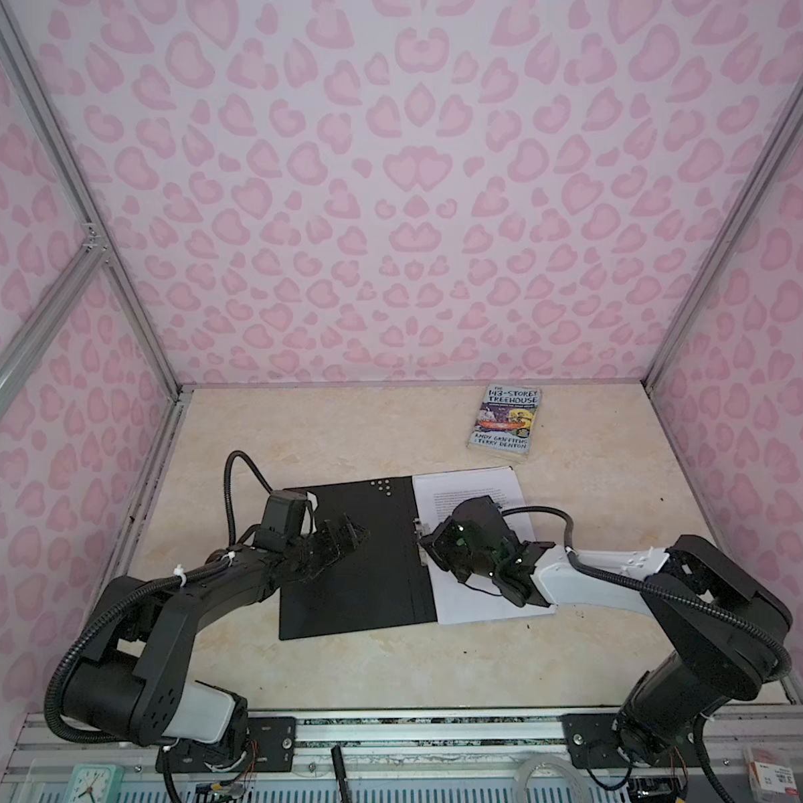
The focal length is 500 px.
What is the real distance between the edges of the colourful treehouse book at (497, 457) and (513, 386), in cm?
20.6
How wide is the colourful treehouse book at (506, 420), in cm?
13.9
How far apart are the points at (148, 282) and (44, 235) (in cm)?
23.3
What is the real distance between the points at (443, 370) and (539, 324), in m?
0.245
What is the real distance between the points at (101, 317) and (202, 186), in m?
0.327
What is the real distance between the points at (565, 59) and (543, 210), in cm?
23.4
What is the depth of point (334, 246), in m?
0.996
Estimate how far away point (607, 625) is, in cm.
86.5
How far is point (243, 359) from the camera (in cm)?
121.1
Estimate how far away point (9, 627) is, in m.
0.745
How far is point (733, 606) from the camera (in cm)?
48.3
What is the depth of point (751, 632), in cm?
41.7
